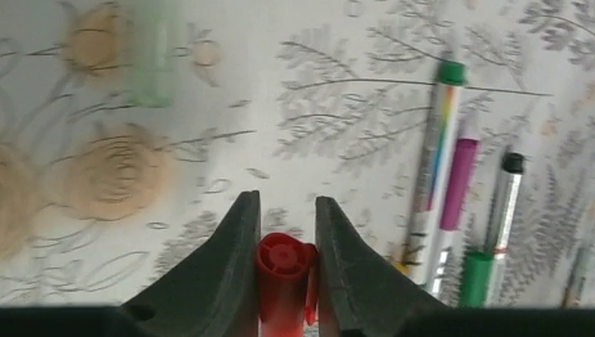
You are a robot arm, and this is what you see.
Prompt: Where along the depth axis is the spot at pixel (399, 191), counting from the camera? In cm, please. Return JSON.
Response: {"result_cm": 23.4}

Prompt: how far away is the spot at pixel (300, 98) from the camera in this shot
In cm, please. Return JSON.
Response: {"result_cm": 18.4}

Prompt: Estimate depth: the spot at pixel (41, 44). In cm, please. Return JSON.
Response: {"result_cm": 13.2}

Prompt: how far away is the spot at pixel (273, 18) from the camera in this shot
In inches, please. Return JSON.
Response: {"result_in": 6.5}

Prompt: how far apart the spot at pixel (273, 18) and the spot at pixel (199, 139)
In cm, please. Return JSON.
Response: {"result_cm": 4.3}

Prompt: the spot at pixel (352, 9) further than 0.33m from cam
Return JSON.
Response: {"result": false}

